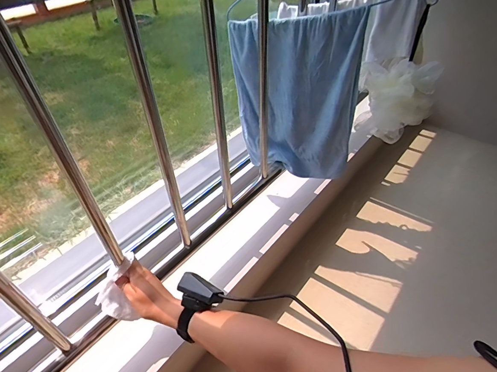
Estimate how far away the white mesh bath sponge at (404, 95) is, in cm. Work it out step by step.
Opposite edges: (361, 71), (442, 70)
Physical size ≈ 17.3 cm
Size in the image = sqrt((442 - 361)^2 + (71 - 70)^2) = 81 px
Focal length ≈ 320 px
Distance from the camera = focal length * physical size / size in the image = 320 * 17.3 / 81 = 68.3 cm
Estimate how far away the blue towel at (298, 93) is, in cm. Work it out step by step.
Opposite edges: (307, 15), (307, 178)
Physical size ≈ 36.9 cm
Size in the image = 178 - 15 = 163 px
Distance from the camera = focal length * physical size / size in the image = 320 * 36.9 / 163 = 72.4 cm
